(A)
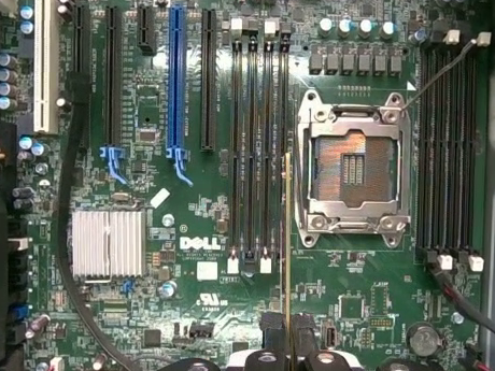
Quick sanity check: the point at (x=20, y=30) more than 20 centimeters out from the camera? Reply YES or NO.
YES
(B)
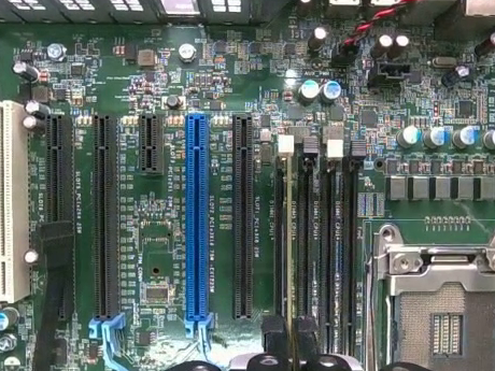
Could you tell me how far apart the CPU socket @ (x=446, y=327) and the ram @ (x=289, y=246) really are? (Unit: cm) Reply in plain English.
Roughly 8.6 centimeters in a straight line.
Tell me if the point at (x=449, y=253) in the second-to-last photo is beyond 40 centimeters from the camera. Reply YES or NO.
NO
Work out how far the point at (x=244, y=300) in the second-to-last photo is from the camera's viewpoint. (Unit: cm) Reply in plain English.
Around 28.1 centimeters.
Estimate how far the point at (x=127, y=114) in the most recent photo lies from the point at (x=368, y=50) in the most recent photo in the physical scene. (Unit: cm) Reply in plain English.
I'd say 11.4 centimeters.
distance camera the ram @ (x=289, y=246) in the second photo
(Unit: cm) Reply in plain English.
I'd estimate 18.3 centimeters.
